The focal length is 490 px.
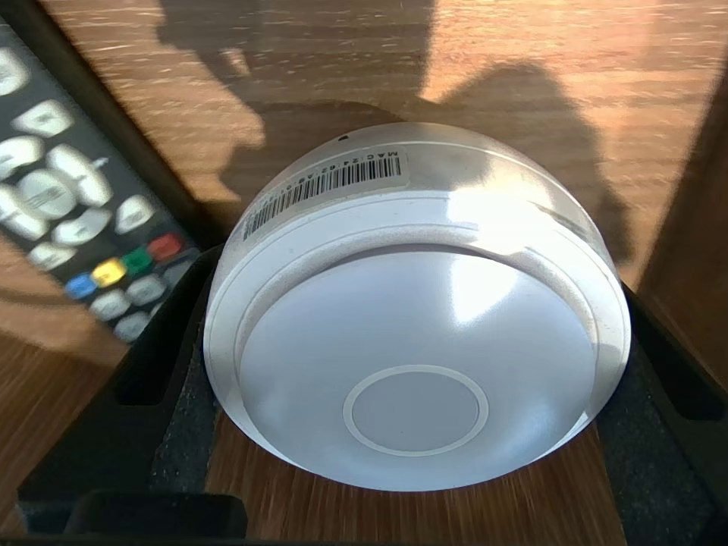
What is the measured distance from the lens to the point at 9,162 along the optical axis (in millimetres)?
122

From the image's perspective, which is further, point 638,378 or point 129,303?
point 129,303

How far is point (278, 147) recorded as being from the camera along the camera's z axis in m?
0.139

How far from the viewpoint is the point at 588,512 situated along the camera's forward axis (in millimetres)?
132

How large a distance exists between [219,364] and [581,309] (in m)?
0.065

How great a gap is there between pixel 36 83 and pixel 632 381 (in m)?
0.138

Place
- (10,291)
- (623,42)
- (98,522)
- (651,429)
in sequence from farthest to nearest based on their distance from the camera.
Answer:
(10,291) → (623,42) → (651,429) → (98,522)

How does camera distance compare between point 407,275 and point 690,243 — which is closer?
point 407,275

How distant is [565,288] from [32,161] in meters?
0.126

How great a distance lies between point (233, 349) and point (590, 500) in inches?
4.28

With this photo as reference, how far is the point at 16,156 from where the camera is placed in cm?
12.1

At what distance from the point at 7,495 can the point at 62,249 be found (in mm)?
78

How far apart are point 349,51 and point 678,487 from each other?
11.3 cm

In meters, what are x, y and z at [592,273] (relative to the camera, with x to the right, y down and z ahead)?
(0.037, 0.000, 0.080)

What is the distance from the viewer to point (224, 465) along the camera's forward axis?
0.172m

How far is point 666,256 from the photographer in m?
0.158

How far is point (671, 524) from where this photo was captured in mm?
71

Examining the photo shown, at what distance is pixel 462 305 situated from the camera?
78 mm

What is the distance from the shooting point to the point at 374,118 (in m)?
0.135

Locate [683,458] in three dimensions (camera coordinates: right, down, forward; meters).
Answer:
(0.045, 0.026, 0.069)

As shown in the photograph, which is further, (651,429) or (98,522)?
(651,429)

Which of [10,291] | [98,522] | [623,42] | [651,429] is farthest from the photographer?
[10,291]

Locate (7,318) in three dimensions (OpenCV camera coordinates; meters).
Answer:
(-0.131, 0.017, 0.179)
